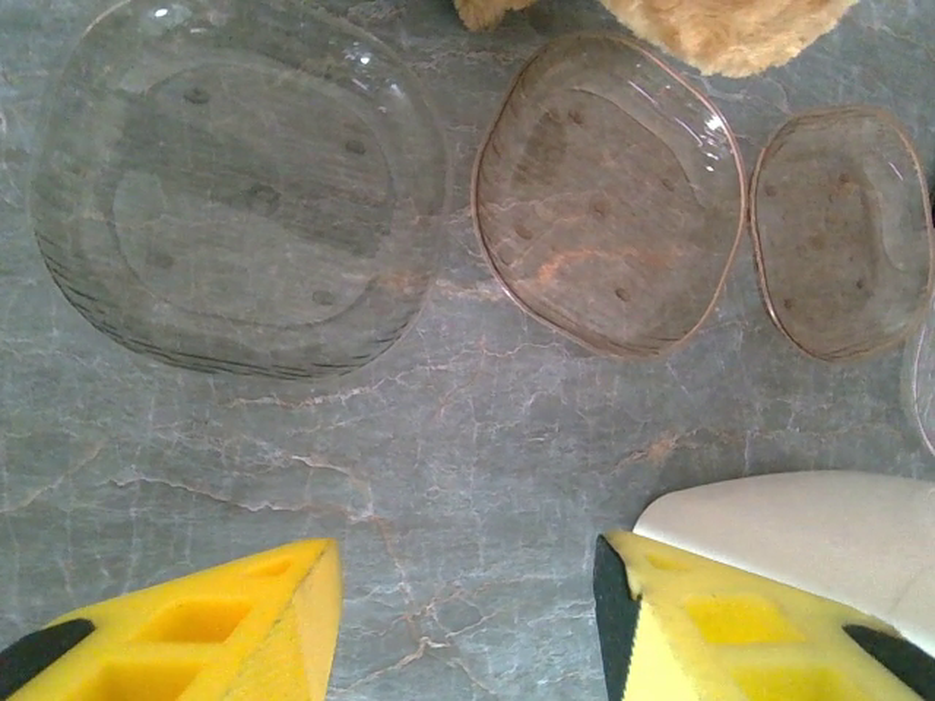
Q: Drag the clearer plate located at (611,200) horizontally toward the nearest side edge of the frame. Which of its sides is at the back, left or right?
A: Left.
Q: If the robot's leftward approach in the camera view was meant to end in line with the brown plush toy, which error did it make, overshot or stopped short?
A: Overshot.
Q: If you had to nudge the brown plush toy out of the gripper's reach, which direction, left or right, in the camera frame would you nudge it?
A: Right.
